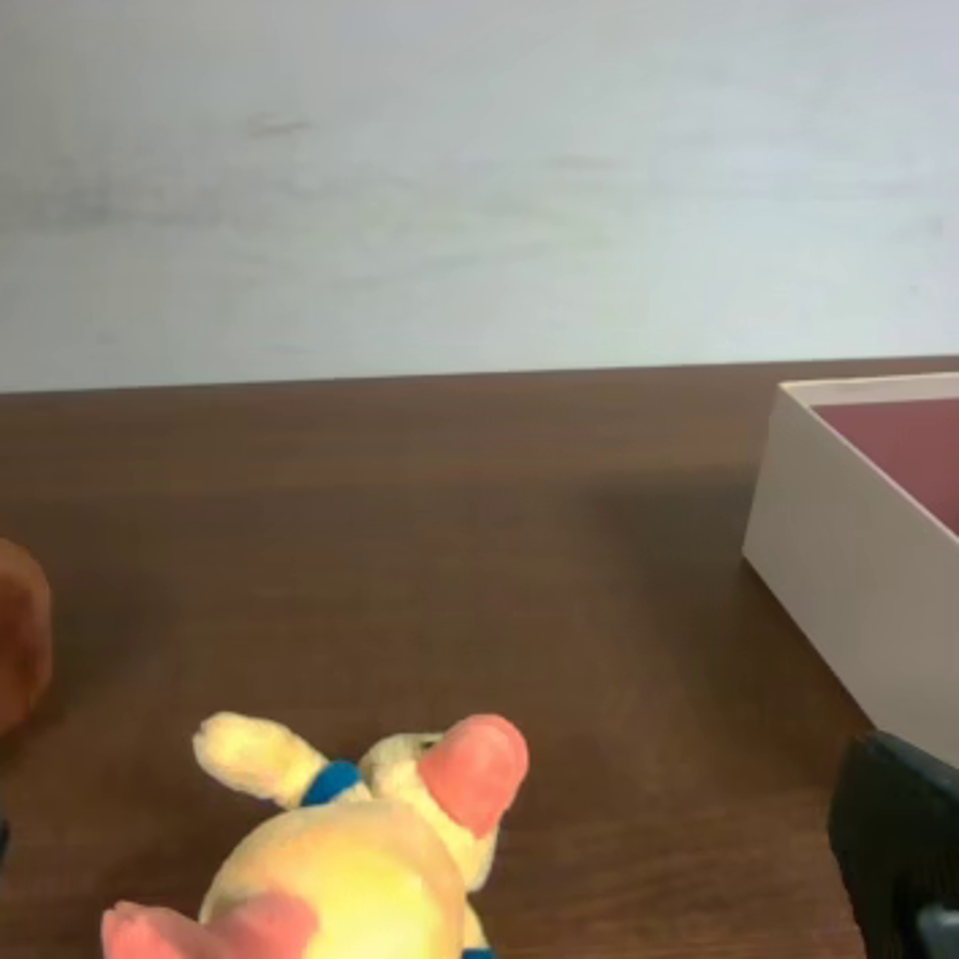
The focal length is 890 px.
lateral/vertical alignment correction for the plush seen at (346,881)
1.7 cm left, 10.3 cm down
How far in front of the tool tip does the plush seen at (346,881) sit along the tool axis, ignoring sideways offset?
7.0 cm
